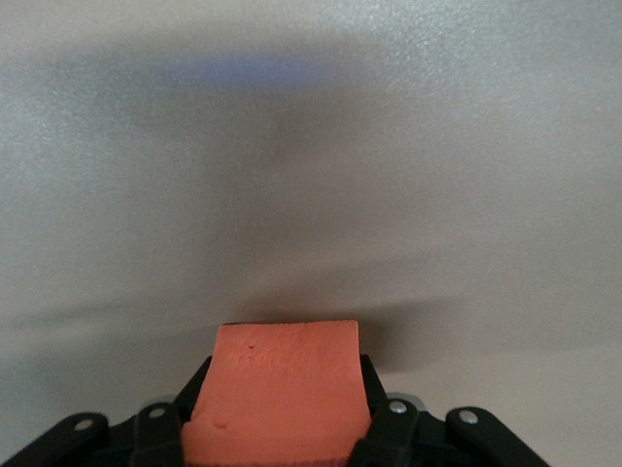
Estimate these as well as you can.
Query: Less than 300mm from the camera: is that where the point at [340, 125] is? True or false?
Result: True.
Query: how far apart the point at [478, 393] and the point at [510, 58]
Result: 135mm.
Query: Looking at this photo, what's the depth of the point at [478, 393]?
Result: 166mm.
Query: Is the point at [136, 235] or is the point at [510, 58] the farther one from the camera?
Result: The point at [136, 235].
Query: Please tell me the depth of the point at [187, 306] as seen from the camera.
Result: 151mm.
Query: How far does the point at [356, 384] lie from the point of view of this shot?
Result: 124mm.
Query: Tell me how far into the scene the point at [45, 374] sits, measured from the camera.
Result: 166mm.
